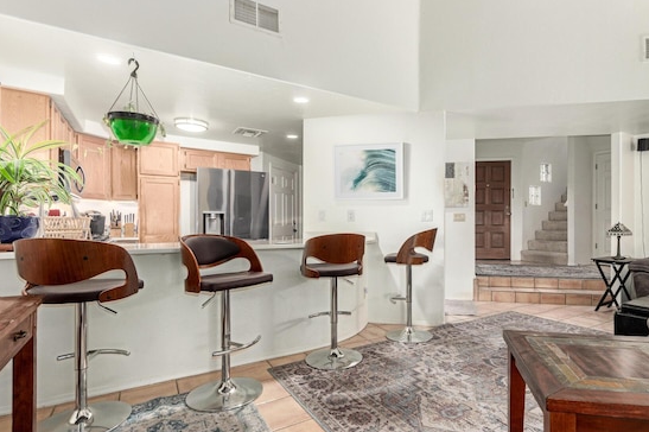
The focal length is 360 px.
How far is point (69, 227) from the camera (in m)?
2.078
